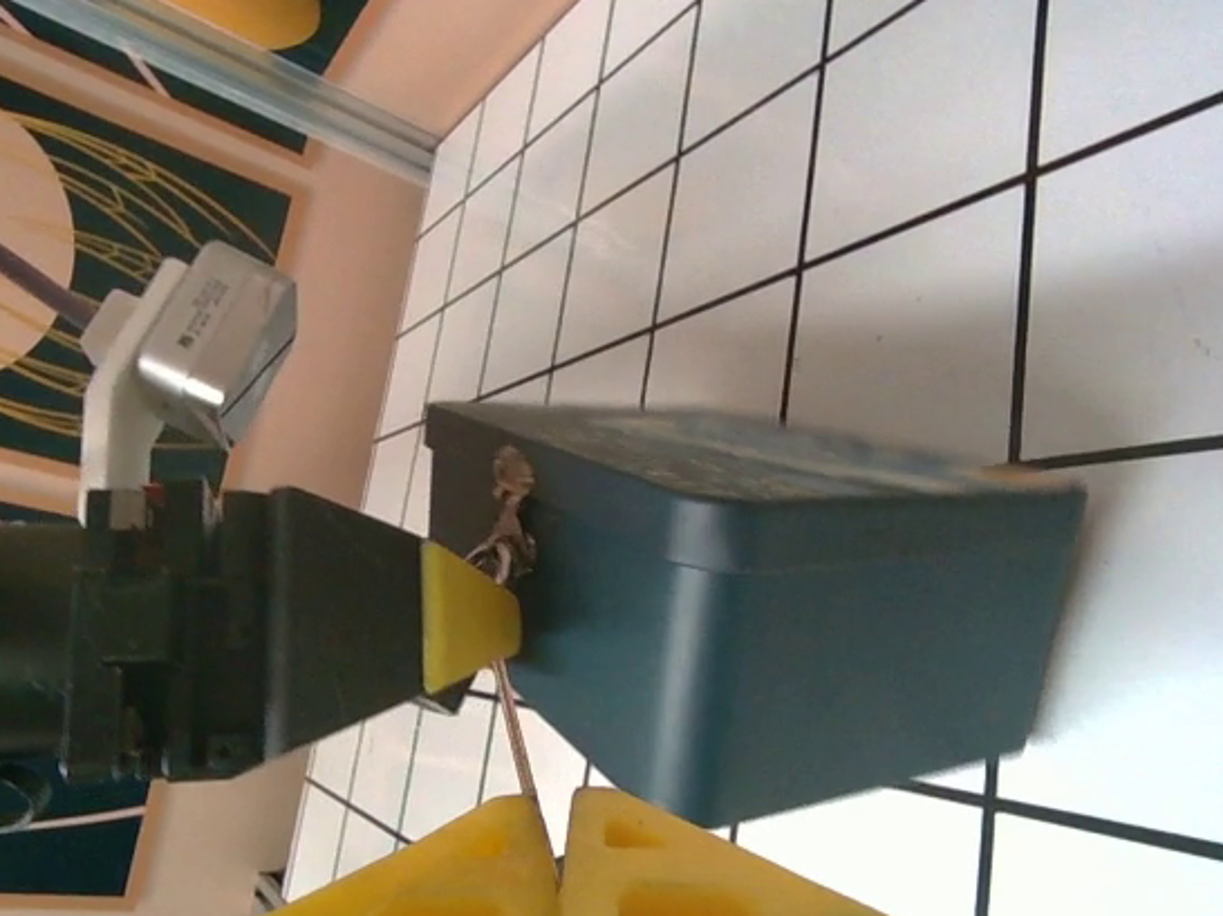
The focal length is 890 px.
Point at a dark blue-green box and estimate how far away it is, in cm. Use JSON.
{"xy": [778, 617], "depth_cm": 18.6}
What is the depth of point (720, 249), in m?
0.424
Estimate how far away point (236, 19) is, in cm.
78.2
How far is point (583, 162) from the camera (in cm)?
57.3
